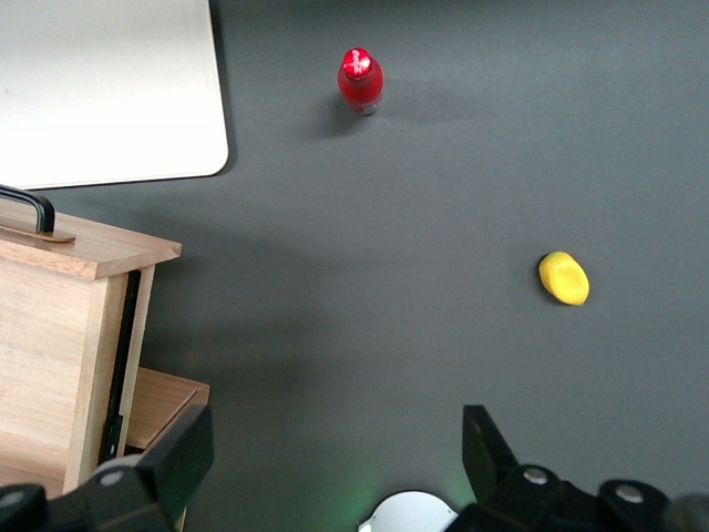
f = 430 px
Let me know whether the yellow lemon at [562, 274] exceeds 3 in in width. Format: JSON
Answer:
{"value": false}
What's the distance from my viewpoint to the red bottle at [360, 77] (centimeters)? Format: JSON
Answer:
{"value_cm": 41.5}
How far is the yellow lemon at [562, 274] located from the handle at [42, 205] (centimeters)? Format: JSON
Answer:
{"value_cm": 60.6}
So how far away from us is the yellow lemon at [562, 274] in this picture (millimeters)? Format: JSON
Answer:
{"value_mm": 592}
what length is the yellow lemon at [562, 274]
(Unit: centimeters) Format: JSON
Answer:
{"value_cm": 8.0}
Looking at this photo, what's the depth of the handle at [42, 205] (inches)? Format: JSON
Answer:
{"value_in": 14.6}
